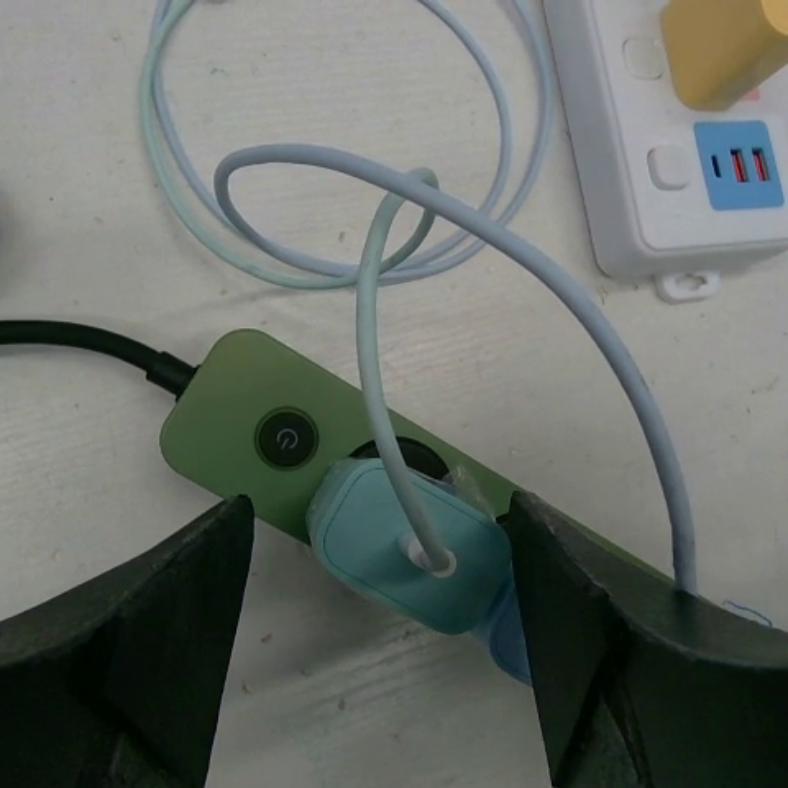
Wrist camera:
Suppose the white power strip at (x=690, y=192) and a cup placed at the exact middle of the image trade positions. Which way does the cup travel, left or right?
Right

Sliding the white power strip at (x=690, y=192) straight sideways out of the frame, which way is the longer trip, left or right?
Left

